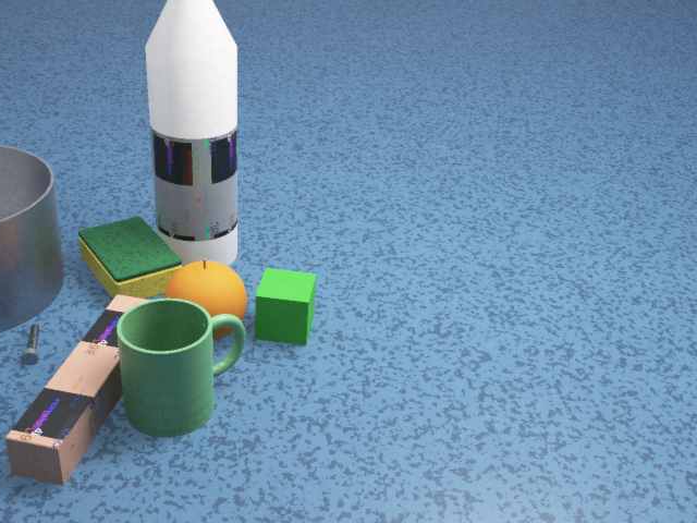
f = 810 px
Input: What distance is the mug at (174, 377) from the camera at?
Output: 621 mm
Input: Tell me how far it is between the mug at (174, 377) and the box at (71, 403).
Output: 83 mm
Input: Seen from the camera, which is farther off, the sponge at (129, 258) or the box at (71, 403)?
Output: the sponge
Input: Give the depth of the bolt at (31, 351) relative to the camera.
Output: 707 mm
Input: Compute the depth of the point at (565, 399) in camera coordinates.
Output: 731 mm
Input: Depth comparison between the point at (232, 355) and the point at (692, 204): which is farther?
Output: the point at (692, 204)
